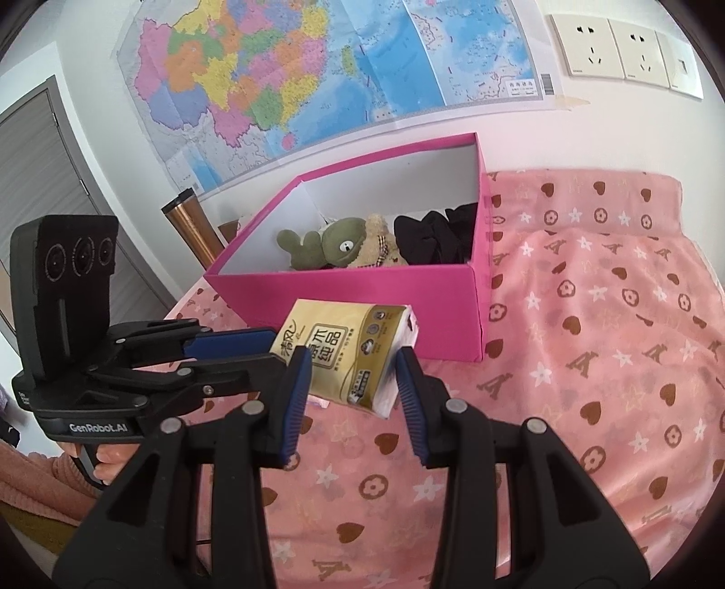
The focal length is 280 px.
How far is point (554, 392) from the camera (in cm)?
15.1
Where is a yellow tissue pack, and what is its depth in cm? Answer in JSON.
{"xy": [344, 343], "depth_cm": 12.9}
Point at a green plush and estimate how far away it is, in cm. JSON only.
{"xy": [340, 239], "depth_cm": 32.7}
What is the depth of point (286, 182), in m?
0.509
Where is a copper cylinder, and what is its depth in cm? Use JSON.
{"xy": [189, 226], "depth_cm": 50.4}
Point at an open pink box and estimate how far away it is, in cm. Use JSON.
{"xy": [362, 290], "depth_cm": 19.1}
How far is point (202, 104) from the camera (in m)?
0.441
